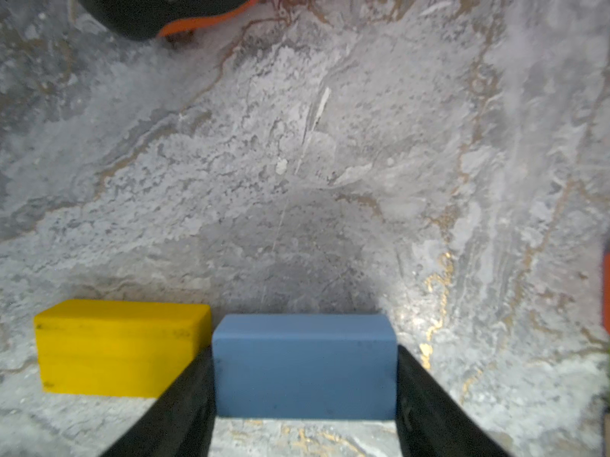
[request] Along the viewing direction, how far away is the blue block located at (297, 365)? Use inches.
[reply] 3.2 in
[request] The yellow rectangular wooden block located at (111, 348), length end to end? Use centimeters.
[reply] 5.9 cm
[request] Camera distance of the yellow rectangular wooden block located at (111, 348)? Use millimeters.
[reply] 91 mm
